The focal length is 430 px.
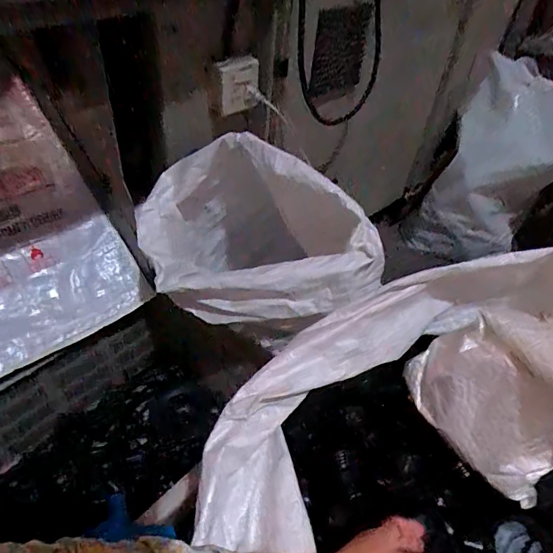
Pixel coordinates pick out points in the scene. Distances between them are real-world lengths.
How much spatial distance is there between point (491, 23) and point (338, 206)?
2.589 ft

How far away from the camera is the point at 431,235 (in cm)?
138.1

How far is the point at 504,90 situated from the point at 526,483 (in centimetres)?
111.9

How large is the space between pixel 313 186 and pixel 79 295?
514mm

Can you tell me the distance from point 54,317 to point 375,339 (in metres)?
0.622

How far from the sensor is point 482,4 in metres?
1.170

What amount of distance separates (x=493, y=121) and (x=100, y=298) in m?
1.143

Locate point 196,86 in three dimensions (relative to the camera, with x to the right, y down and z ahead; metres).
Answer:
(-0.132, -0.314, 0.723)

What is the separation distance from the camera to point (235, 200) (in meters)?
0.828

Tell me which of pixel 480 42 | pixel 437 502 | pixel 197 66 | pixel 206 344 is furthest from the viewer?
pixel 480 42

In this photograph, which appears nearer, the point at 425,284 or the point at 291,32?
the point at 425,284

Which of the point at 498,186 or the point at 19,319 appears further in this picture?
the point at 498,186

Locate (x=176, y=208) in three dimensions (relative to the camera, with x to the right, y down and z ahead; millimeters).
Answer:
(-176, -120, 760)

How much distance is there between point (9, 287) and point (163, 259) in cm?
33.5

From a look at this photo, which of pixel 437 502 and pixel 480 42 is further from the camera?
pixel 480 42

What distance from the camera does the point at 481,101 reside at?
1.274 m

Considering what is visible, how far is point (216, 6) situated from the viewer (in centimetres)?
53.0

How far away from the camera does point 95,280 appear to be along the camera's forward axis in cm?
87.4

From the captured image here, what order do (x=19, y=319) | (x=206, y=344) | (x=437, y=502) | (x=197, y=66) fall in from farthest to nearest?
(x=206, y=344) → (x=19, y=319) → (x=197, y=66) → (x=437, y=502)

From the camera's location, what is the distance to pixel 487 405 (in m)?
0.447

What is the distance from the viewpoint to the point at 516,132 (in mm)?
1196

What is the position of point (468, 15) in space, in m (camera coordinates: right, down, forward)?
(0.511, -0.694, 1.187)

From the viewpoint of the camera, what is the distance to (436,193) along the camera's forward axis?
4.432 feet
